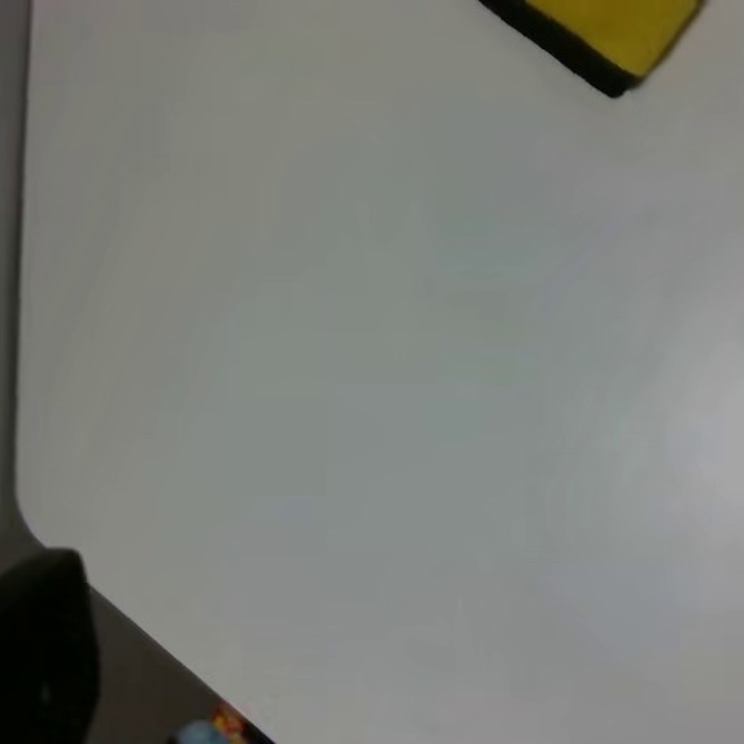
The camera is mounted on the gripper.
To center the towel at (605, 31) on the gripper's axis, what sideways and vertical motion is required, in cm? right: 5.8; up: 5.7
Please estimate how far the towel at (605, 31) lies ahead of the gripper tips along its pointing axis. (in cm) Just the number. 25.3
